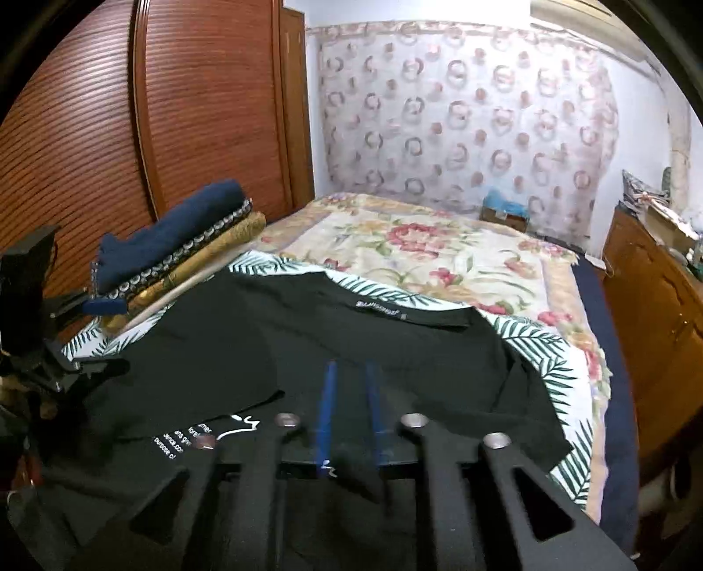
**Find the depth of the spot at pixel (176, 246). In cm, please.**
Somewhere near 32.9cm.

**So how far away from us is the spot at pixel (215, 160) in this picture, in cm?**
It's 85.5cm away.

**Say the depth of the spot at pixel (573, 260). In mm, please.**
I'd say 932mm.

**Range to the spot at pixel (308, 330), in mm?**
Close to 291mm.

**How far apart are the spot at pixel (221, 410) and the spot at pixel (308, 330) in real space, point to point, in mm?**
Roughly 126mm.

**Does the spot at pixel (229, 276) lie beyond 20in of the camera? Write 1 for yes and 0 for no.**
0

